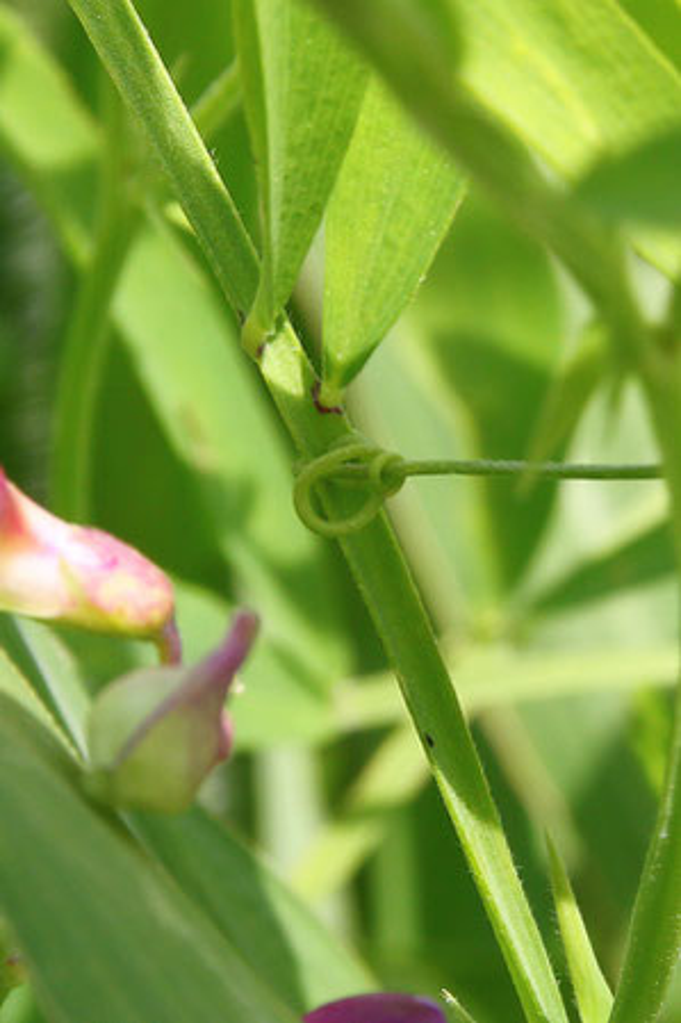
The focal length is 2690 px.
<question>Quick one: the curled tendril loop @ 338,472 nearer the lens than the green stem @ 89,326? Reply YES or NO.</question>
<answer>YES</answer>
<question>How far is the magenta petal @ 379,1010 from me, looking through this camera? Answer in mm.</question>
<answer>approx. 167 millimeters</answer>
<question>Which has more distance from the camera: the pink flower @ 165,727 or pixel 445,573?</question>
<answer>pixel 445,573</answer>
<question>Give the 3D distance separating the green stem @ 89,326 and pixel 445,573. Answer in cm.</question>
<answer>approx. 9.8 centimeters</answer>
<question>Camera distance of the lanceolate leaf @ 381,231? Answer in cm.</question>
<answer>approx. 17.6 centimeters</answer>
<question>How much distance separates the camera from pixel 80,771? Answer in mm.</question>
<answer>approx. 160 millimeters</answer>
